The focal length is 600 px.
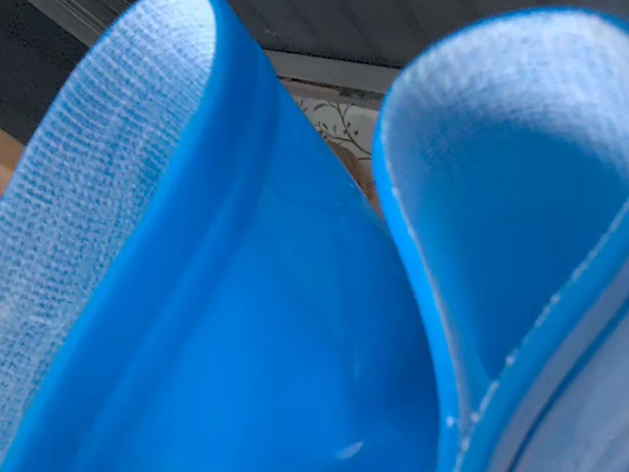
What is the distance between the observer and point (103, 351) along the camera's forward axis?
0.123 metres

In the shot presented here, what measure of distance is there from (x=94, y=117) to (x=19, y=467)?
6.8cm

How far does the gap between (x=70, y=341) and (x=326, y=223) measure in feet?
0.196

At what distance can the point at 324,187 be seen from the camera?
15.2 centimetres

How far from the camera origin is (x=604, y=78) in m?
0.075

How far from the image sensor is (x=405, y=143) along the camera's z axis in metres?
0.084

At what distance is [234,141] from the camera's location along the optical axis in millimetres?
128

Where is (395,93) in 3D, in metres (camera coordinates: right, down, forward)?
(0.012, -0.018, 0.087)

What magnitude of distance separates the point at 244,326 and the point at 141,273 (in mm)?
25

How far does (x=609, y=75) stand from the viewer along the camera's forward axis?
0.075 m

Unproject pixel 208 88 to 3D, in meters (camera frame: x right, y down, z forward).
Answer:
(-0.018, -0.025, 0.126)

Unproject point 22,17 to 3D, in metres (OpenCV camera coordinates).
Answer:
(-0.251, -0.179, 0.664)

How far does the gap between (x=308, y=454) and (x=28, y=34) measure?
1.999 feet

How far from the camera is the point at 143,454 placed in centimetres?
13.2

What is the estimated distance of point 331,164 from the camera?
159mm

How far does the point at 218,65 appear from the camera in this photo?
0.417 ft

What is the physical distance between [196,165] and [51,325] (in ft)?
0.179

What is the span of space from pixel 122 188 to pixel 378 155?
8.0cm
